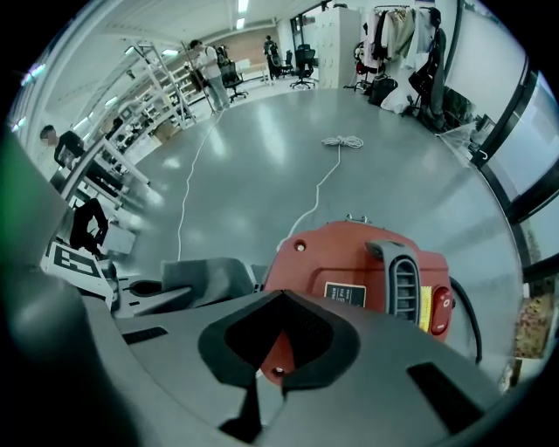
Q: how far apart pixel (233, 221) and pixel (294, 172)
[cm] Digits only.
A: 44.0
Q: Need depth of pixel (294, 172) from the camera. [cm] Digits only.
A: 73.7
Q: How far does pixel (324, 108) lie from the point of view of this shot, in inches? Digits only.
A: 43.6
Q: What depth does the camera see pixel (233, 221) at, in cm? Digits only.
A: 65.8
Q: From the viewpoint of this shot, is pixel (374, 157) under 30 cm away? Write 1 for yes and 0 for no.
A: 0
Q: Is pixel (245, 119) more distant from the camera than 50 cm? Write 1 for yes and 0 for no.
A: 1
